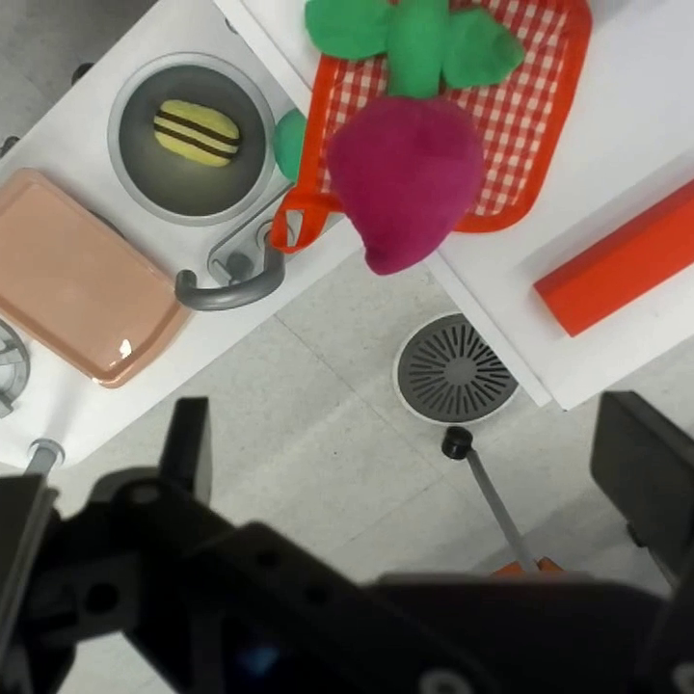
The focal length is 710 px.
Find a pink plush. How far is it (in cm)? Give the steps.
Position in the image: (406, 155)
Opposite edges: (377, 99), (442, 241)
Apparent size = √((442 - 377)² + (241 - 99)²) = 156 px
True size ≈ 6.1 cm
Depth = focal length × true size / apparent size = 710 × 6.1 / 156 = 27.8 cm
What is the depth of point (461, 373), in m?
1.268
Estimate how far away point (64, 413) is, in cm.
81.6
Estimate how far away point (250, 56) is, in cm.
64.7
